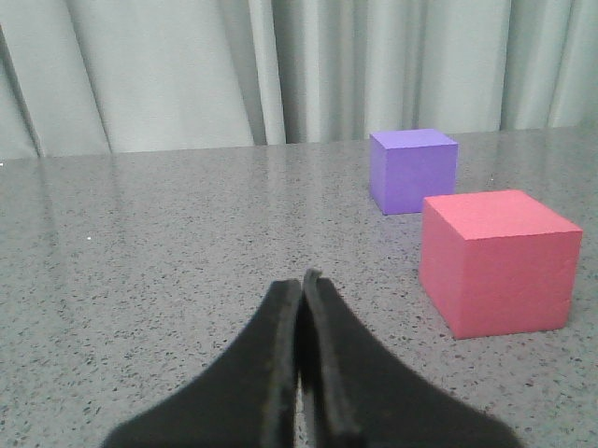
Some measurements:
Find the depth of the pink-red cube located at (495,262).
Answer: 22.6 cm
Tell me the distance between the camera and the spot at pixel (422,166).
Answer: 38.3 cm
Which one's further back, the spot at pixel (59,91) or the purple cube located at (411,170)?
Answer: the spot at pixel (59,91)
